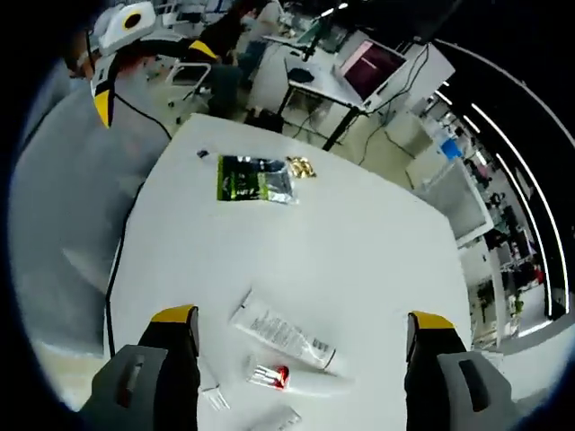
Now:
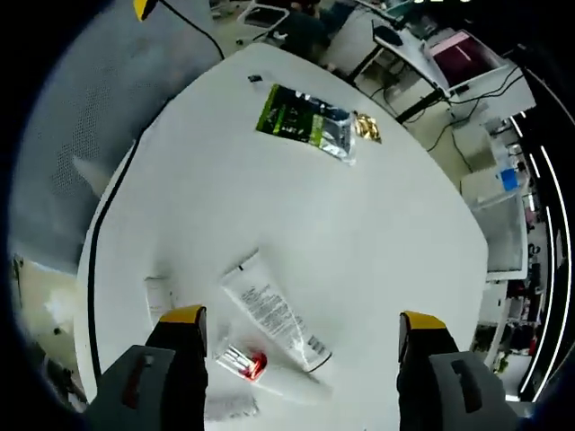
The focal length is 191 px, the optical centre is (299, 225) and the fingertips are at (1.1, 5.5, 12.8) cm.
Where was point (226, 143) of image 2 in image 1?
[198, 216]
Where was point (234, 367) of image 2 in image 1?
[264, 382]
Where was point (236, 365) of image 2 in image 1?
[266, 379]
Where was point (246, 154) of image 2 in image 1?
[215, 221]
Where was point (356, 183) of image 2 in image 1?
[305, 217]
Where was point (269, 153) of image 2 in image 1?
[233, 216]
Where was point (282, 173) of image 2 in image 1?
[248, 229]
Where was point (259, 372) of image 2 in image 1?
[285, 380]
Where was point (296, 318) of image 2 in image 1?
[296, 329]
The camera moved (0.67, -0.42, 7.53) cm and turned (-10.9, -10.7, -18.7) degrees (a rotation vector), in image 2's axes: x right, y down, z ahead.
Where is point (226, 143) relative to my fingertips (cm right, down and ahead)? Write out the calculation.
Match in image 1: (198, 216)
Lens distortion: too large to triangulate
Estimated depth ≈ 21.2 cm
Right of the camera ≈ -9.2 cm
Down from the camera ≈ -10.4 cm
Offset = (right, down, depth) - fingertips = (-9.2, -10.4, 21.2) - (1.1, 5.5, 12.8) = (-10.3, -15.9, 8.4) cm
Would the fingertips close on that exact spot? no
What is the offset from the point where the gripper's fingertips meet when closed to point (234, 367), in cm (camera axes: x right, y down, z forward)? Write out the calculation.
Match in image 1: (264, 382)
Lens distortion: large, but it has little effect on this depth
Without the rotation = (264, 382) rotated by (10.9, 10.7, 18.7) degrees = (266, 315)
Disparity in y = 315 - 367 = -52 px
Pixels from centre = 315 - 225 = 90 px
Depth = (focal length · move down - pixels from centre · move ahead) / disparity = (191 · (-0.42) - 90 · 7.53) / (-52) = (-80.22 - 677.7) / (-52) = -757.92 / (-52) = 14.6 cm
Right of the camera ≈ -6.7 cm
Down from the camera ≈ 14.6 cm
Offset = (right, down, depth) - fingertips = (-6.7, 14.6, 14.6) - (1.1, 5.5, 12.8) = (-7.8, 9.1, 1.8) cm
Would the fingertips close on that exact spot? no
